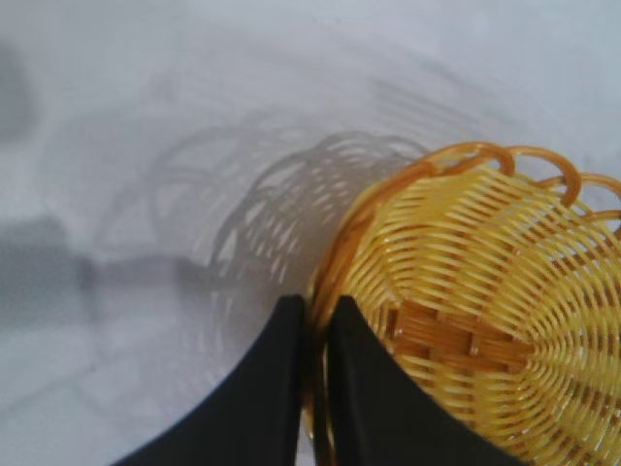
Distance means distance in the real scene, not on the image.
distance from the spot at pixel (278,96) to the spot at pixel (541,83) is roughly 6.2 inches
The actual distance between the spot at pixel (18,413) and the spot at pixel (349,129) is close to 5.2 inches.
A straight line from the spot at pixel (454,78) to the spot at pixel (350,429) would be 7.2 inches long.
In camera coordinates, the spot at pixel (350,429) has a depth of 2.8 inches.
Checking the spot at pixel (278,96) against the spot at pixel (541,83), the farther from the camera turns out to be the spot at pixel (541,83).
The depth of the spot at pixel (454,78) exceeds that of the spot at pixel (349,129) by 1.4 inches.
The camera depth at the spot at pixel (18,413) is 4.9 inches.
